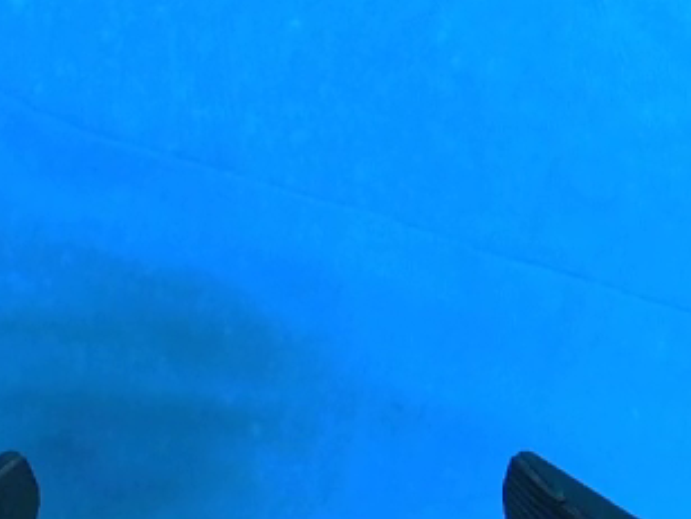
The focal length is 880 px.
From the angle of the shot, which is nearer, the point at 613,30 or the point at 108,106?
the point at 108,106

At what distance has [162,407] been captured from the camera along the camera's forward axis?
0.631 ft

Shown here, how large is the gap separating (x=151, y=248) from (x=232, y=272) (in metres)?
0.019

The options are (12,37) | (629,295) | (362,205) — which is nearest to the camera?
(12,37)

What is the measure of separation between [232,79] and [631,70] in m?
0.105

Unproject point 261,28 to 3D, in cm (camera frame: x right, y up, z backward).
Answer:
(-1.9, 5.1, -20.4)

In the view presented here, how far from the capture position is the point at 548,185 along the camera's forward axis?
226 millimetres

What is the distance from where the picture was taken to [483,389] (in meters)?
0.219

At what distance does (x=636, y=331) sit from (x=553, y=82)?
6.8 centimetres

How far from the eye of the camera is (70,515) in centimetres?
18.5

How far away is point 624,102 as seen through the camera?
0.235 m

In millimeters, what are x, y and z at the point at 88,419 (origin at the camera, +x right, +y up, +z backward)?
(-56, -35, -187)

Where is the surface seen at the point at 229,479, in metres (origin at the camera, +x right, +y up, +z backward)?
(-0.027, -0.050, -0.197)

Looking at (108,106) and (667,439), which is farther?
(667,439)

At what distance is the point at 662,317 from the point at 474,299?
0.056 metres

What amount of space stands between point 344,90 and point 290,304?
51mm

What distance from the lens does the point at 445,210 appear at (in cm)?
21.7

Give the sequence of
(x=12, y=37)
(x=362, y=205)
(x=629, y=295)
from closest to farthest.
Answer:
(x=12, y=37)
(x=362, y=205)
(x=629, y=295)

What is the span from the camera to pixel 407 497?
211mm

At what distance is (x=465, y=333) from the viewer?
21.8cm

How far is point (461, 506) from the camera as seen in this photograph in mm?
215

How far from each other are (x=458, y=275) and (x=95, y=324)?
8.7cm
